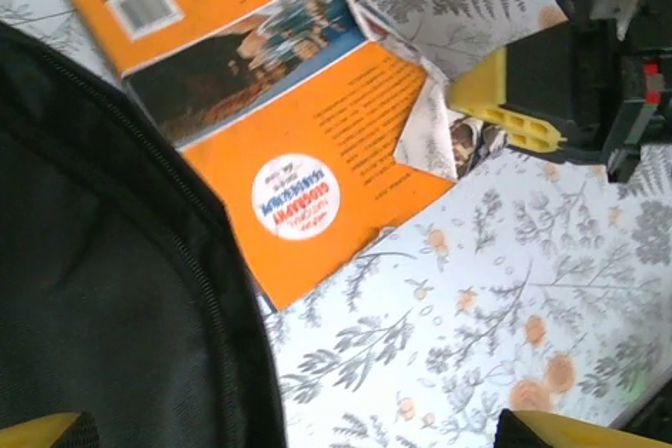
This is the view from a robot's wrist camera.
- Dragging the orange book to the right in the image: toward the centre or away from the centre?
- Toward the centre.
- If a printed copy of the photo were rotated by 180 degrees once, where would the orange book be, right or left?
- Right.
